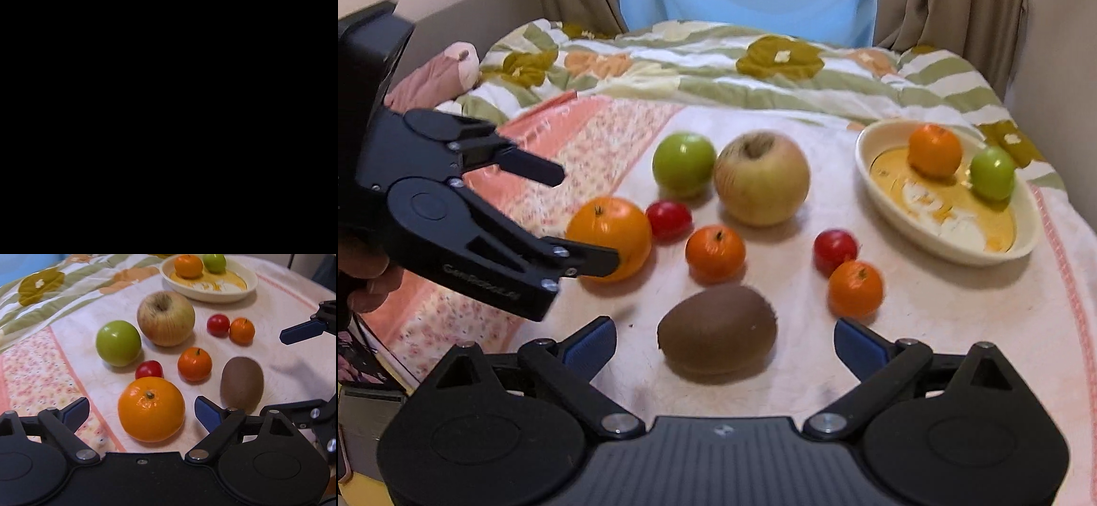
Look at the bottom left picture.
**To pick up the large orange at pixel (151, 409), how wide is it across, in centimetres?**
6.1

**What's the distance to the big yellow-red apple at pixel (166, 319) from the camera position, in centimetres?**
21.3

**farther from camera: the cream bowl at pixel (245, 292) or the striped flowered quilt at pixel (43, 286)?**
striped flowered quilt

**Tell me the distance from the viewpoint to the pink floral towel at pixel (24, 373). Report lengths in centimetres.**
25.2

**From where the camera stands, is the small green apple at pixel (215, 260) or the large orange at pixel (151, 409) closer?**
large orange

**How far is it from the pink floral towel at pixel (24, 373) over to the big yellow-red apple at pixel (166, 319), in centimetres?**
22.1

